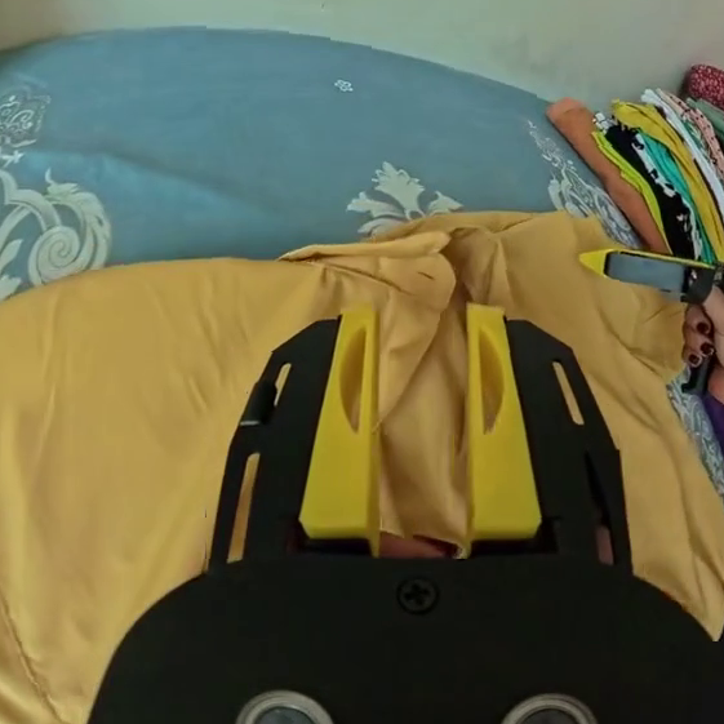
Between the surface at 315,88 and the surface at 560,195, the object deeper in the scene is the surface at 560,195.
Between the surface at 503,125 and the surface at 266,154, the object deeper in the scene is the surface at 503,125.
Between the surface at 509,451 and the surface at 625,327, the object deeper in the scene is the surface at 625,327.
Measured from the camera, the surface at 346,78 is 371 mm away.
